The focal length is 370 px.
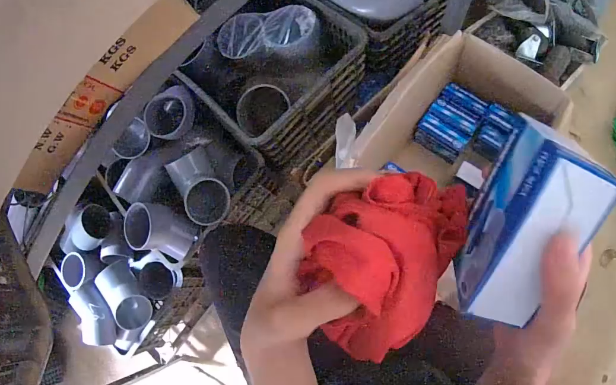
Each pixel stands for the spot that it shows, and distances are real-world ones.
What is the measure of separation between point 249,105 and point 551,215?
727 mm

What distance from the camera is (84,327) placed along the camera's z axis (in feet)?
2.37

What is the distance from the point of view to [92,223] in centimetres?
72.1

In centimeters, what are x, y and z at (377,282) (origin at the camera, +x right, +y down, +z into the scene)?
(3.4, 4.4, 17.3)

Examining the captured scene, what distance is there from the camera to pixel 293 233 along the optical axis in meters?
0.21

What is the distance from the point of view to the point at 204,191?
0.74 metres

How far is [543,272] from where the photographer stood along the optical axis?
0.14 m

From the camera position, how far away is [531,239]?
142 mm

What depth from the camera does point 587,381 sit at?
81.6cm

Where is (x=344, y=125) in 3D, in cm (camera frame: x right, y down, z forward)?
(7.3, -14.0, 75.7)

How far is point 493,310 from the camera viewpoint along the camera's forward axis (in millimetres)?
166

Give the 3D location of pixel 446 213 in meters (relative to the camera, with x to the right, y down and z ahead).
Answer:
(0.078, 0.011, 0.197)

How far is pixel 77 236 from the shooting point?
0.82 m
